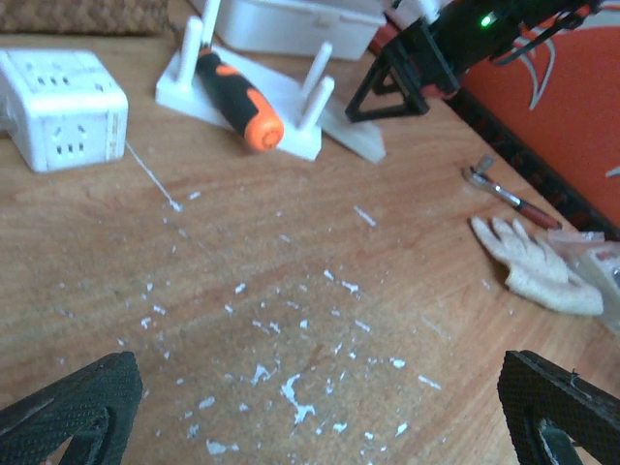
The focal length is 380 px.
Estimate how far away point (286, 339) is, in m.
0.245
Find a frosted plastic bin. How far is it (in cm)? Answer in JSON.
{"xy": [263, 26], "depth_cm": 44.3}
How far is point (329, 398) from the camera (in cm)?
23.2
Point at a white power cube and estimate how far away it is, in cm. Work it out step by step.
Location: (65, 106)
Edge pixels: (64, 50), (64, 169)
Apparent size = 169 - 50 = 119 px
Actual size ≈ 7.4 cm
Distance from the camera = focal length · actual size / apparent size = 380 · 7.4 / 119 = 23.6 cm
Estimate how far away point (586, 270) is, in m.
0.432
